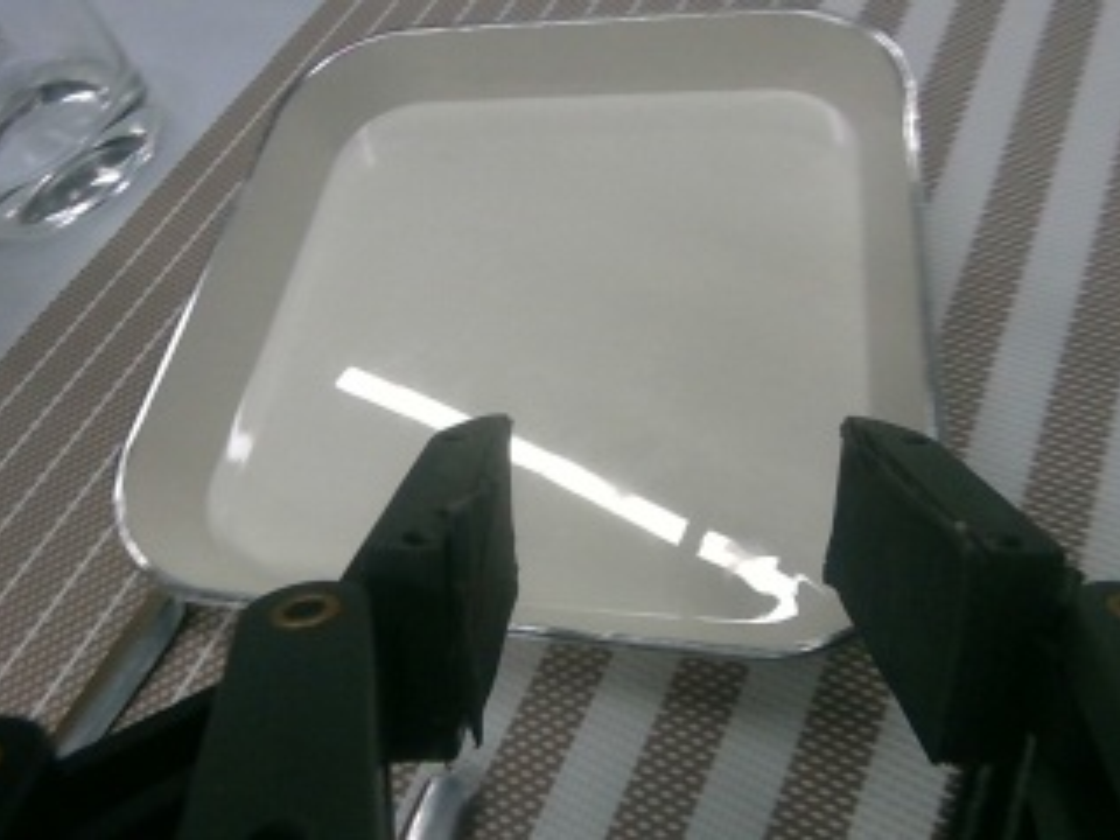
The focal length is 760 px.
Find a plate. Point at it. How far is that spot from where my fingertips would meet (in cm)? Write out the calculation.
Where the fingertips would meet: at (664, 464), depth: about 11.2 cm
Plate: at (572, 232), depth: about 18.2 cm
Forward = object depth - fingertip depth = 18.2 - 11.2 = 7.0 cm
Right of the fingertips: about -1.7 cm
Down from the fingertips: about -5.1 cm
Total distance = sqrt(forward^2 + right^2 + down^2) = sqrt(7.0^2 + (-1.7)^2 + (-5.1)^2) = 8.8 cm
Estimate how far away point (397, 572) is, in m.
0.071
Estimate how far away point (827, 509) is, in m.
0.142
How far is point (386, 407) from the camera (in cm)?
16.6
